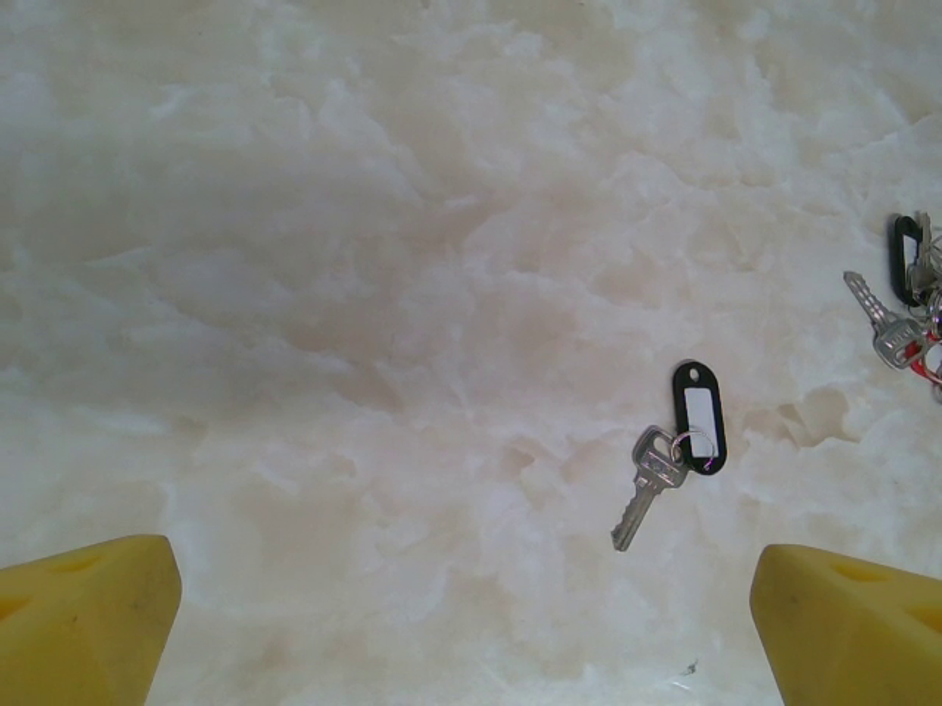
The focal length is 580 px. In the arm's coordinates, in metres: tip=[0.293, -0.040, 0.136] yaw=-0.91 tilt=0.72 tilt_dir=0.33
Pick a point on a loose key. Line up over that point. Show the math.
Loose key: pixel (670, 464)
Spot straight below the gripper: (371, 521)
Gap right in the picture ≈ 0.124 m
Gap up in the picture ≈ 0.023 m
Picture right, in the arm's axes = (cos(yaw), sin(yaw)) = (cos(-0.91), sin(-0.91)) = (0.614, -0.790)
Picture up, in the arm's axes = (-sin(yaw), cos(yaw)) = (0.790, 0.614)
Move = gap right × picture right + gap up × picture up = 0.124 × (0.614, -0.790) + 0.023 × (0.790, 0.614) = (0.094, -0.084) m
Goal = tip + move = (0.293, -0.040) + (0.094, -0.084) = (0.387, -0.124) m
Length of the move = √(0.094² + (-0.084)²) = 0.126 m
Lined up already (within 0.02 m)? 0.126 ≥ 0.02, so no
